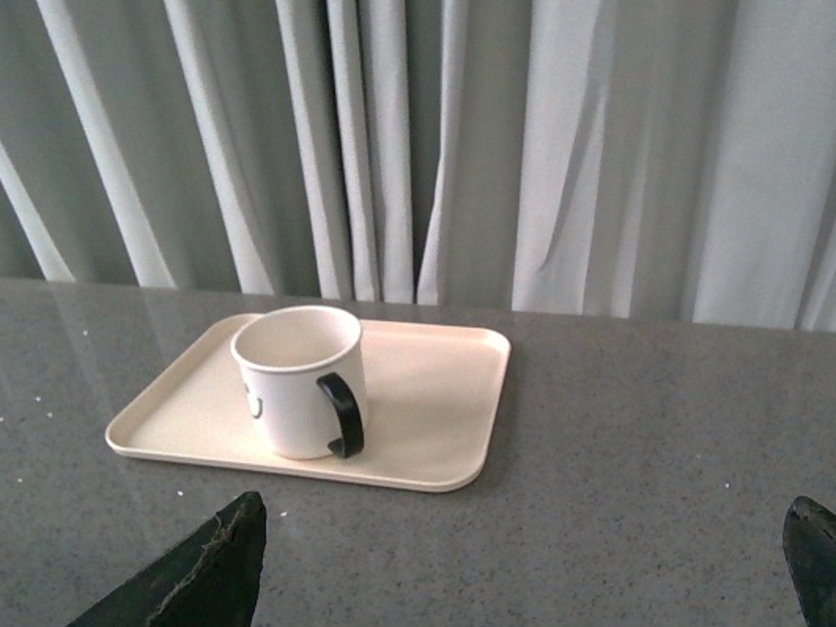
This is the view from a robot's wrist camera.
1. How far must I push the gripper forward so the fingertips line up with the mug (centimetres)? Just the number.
37.7
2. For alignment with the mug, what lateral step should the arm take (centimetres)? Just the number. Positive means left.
+15.0
